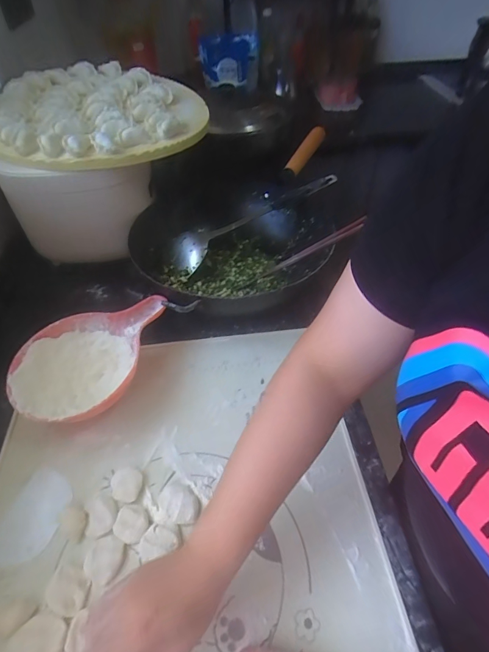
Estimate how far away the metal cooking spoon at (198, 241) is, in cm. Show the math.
Edge pixels: (179, 271), (331, 174)
Actual span across the view ≈ 32.1 cm
Apparent span = √((331 − 179)² + (271 − 174)²) = 180 px
Focal length ≈ 390 px
Depth = focal length × actual span / apparent span = 390 × 32.1 / 180 = 69.5 cm
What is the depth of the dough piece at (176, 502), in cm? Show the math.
Edge pixels: (178, 479), (178, 525)
Actual span across the view ≈ 5.2 cm
Apparent span = 525 − 479 = 46 px
Depth = focal length × actual span / apparent span = 390 × 5.2 / 46 = 44.1 cm
